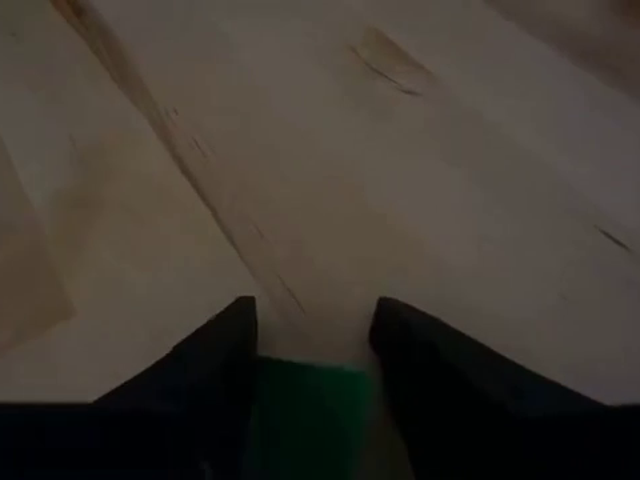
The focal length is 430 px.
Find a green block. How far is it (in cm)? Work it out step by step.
Pixel: (308, 399)
Opposite edges: (252, 417), (364, 431)
Apparent span = sqrt((364 - 252)^2 + (431 - 417)^2) = 113 px
Real span ≈ 2.2 cm
Depth = focal length * real span / apparent span = 430 * 2.2 / 113 = 8.4 cm
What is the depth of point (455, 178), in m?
0.11
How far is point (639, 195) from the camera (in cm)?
10.2
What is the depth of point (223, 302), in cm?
9.9
